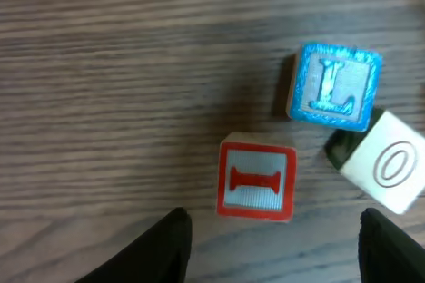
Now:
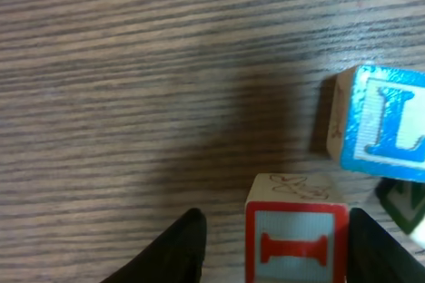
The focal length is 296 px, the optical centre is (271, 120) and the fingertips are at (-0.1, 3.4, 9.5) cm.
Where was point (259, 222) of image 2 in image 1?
[230, 159]
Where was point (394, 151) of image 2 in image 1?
[330, 106]
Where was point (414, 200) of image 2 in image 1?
[348, 147]
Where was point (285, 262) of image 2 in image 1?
[248, 190]
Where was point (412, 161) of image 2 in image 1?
[343, 114]
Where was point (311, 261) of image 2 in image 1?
[267, 190]
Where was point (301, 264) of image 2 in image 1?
[259, 192]
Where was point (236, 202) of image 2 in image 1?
[212, 155]
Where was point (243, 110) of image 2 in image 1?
[220, 80]
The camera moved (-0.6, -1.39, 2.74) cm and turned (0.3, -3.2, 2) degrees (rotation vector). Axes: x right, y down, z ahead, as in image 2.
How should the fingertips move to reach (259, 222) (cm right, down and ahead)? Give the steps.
Same point in image 1: (230, 159)
Lens distortion: small
Corrected for the turn = (230, 159) rotated by (-0.3, 3.2, -2) degrees = (248, 161)
Shift in y = 161 − 222 = -61 px
Pixels from centre = 161 − 120 = 41 px
Depth = (focal length × move down − pixels from centre × move ahead) ÷ shift = (296 × (-1.39) − 41 × 2.74) ÷ (-61) = (-411.44 − 112.34) ÷ (-61) = -523.78 ÷ (-61) = 8.6 cm
Right of the camera = (x − centre x) × depth ÷ focal length = (259 − 271) × 8.6 ÷ 296 = -0.3 cm
Down from the camera = (y − centre y) × depth ÷ focal length = (222 − 120) × 8.6 ÷ 296 = 3.0 cm
Offset = (right, down, depth) − fingertips = (-0.3, 3.0, 8.6) − (-0.1, 3.4, 9.5) = (-0.2, -0.4, -0.9) cm
Would the fingertips close on that exact spot? yes
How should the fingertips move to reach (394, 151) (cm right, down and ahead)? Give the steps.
Same point in image 1: (330, 106)
Lens distortion: small
Corrected for the turn = (330, 106) rotated by (-0.3, 3.2, -2) degrees = (347, 105)
Shift in x = 347 − 394 = -47 px
Pixels from centre = 347 − 271 = 76 px
Depth = (focal length × move right − pixels from centre × move ahead) ÷ shift = (296 × (-0.6) − 76 × 2.74) ÷ (-47) = (-177.6 − 208.24) ÷ (-47) = -385.84 ÷ (-47) = 8.2 cm
Right of the camera = (x − centre x) × depth ÷ focal length = (394 − 271) × 8.2 ÷ 296 = 3.4 cm
Down from the camera = (y − centre y) × depth ÷ focal length = (151 − 120) × 8.2 ÷ 296 = 0.9 cm
Offset = (right, down, depth) − fingertips = (3.4, 0.9, 8.2) − (-0.1, 3.4, 9.5) = (3.5, -2.5, -1.3) cm
Would the fingertips close on that exact spot? no
